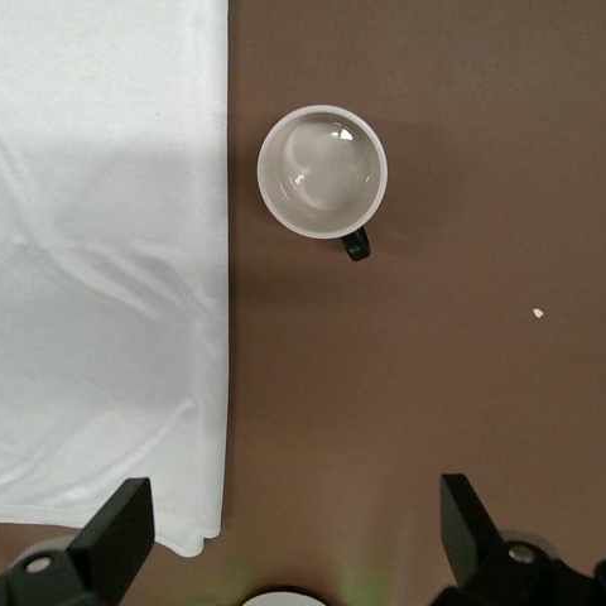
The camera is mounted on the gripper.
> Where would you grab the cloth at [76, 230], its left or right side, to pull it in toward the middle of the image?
Right.
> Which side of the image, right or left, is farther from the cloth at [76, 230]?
Right.
